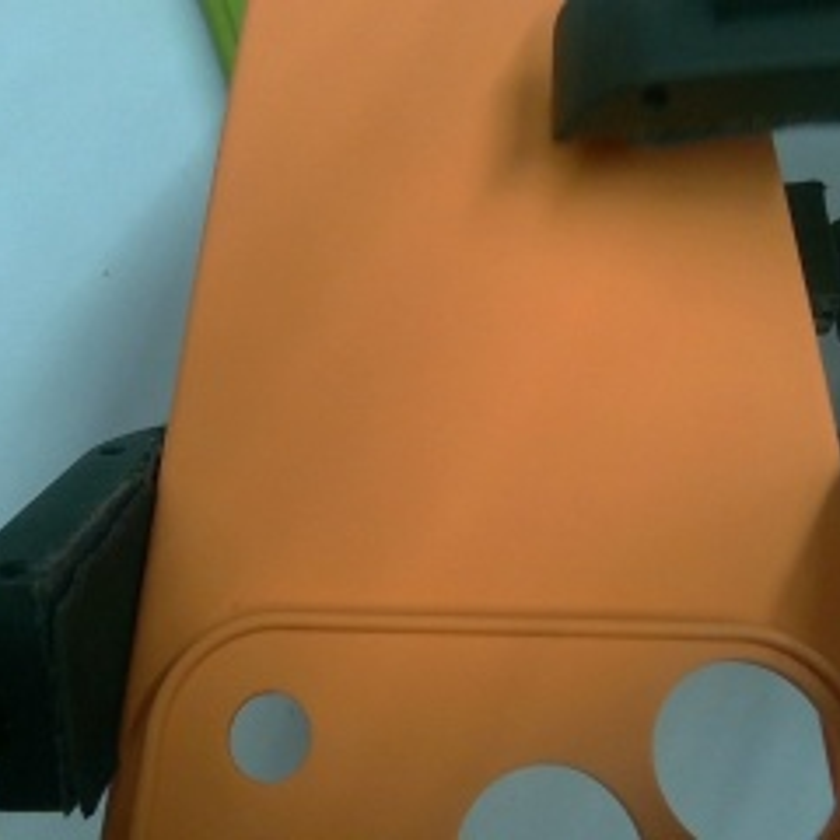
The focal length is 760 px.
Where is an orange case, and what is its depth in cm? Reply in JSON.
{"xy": [505, 502], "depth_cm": 7.3}
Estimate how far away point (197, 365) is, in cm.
7.9
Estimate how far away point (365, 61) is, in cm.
9.4
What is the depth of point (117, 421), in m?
0.16
